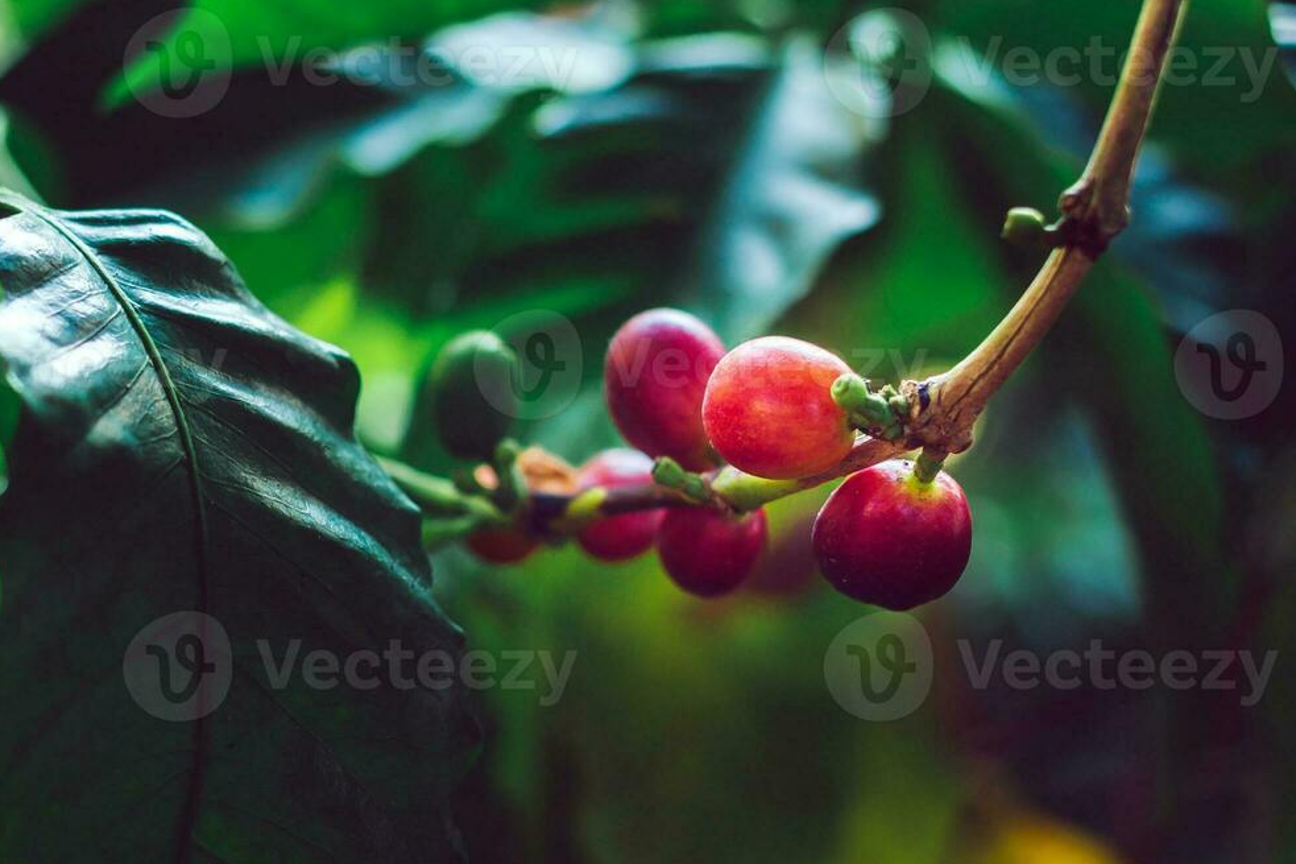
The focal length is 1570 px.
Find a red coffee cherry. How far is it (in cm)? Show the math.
Pixel: (893, 536)
Edges: (815, 545), (973, 525)
Size in pixels = √((973 - 815)² + (545 - 525)²) = 159 px
Real size ≈ 1.4 cm
Depth = focal length · real size / size in pixels = 1570 · 1.4 / 159 = 13.8 cm
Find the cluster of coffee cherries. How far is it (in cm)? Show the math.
Pixel: (694, 442)
Edges: (429, 392), (968, 525)
Size in pixels = √((968 - 429)² + (525 - 392)²) = 555 px
Real size ≈ 5.5 cm
Depth = focal length · real size / size in pixels = 1570 · 5.5 / 555 = 15.6 cm
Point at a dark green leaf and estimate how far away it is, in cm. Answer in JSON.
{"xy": [256, 753], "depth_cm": 13.6}
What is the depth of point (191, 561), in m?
0.135
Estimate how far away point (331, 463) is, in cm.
14.7
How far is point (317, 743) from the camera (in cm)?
13.7
